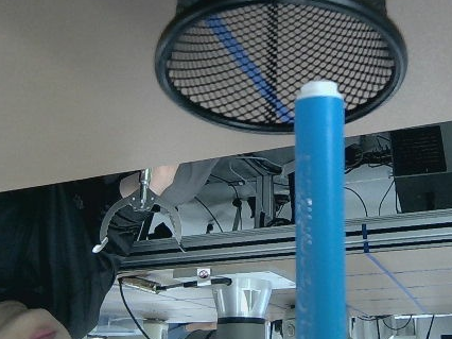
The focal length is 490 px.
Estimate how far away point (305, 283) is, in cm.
13.4
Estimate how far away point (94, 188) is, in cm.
111.5
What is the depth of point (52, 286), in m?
0.929
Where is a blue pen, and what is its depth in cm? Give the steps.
Position in the image: (320, 248)
Edges: (295, 238), (344, 238)
Size in the image = 344 − 295 = 49 px
Physical size ≈ 1.4 cm
Distance from the camera = focal length × physical size ÷ size in the image = 490 × 1.4 ÷ 49 = 14.0 cm
